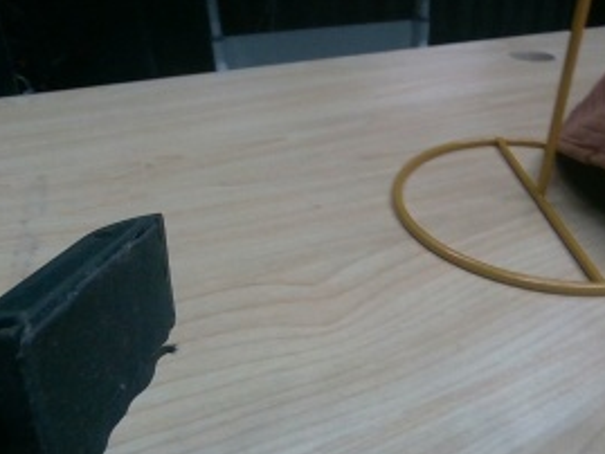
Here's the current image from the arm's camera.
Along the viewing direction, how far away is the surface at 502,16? 232.1 cm
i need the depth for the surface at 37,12 162.0 cm
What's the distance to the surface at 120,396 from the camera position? 7.9 cm
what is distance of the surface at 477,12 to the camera 228.5 cm
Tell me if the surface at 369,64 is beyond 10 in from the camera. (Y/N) Y
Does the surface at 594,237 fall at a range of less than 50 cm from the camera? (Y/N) Y
